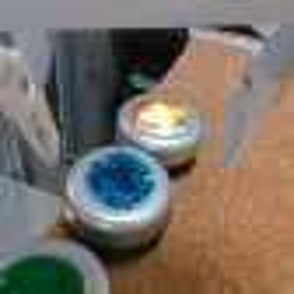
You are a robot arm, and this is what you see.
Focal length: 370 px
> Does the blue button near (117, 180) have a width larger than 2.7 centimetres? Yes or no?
Yes.
